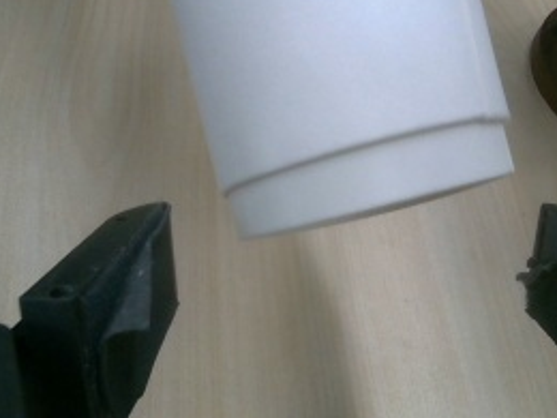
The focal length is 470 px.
Question: Tell me the distance between the camera and the point at column 69, row 168.
Answer: Close to 0.191 meters.

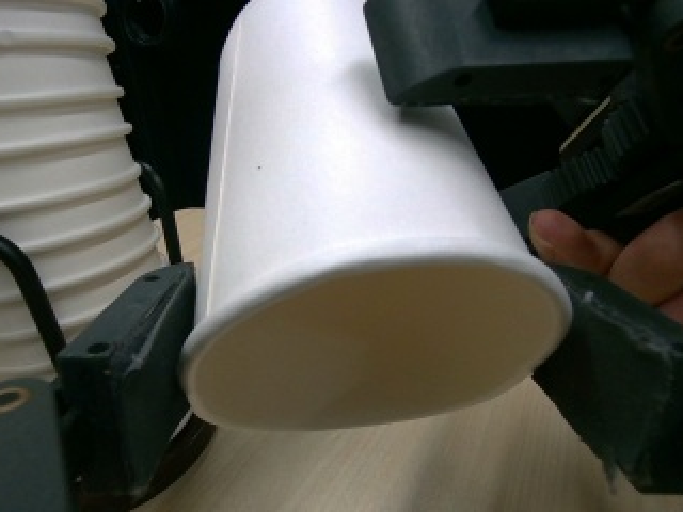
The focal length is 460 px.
Question: Tell me the distance between the camera and the point at column 193, row 289.
Answer: Close to 0.089 meters.

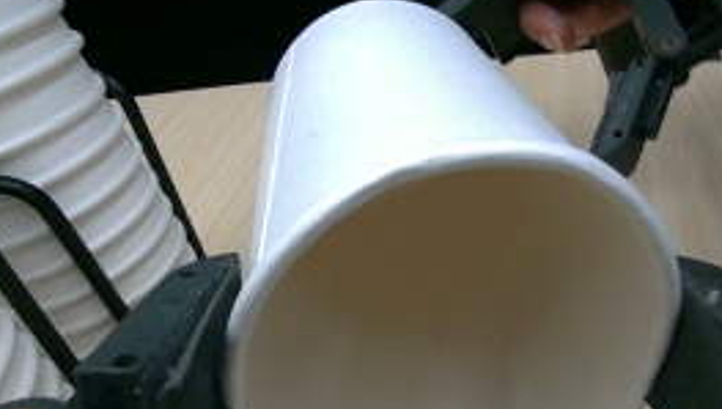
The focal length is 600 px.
Question: Tell me the distance between the camera and the point at column 102, row 116.
Answer: Close to 0.228 meters.

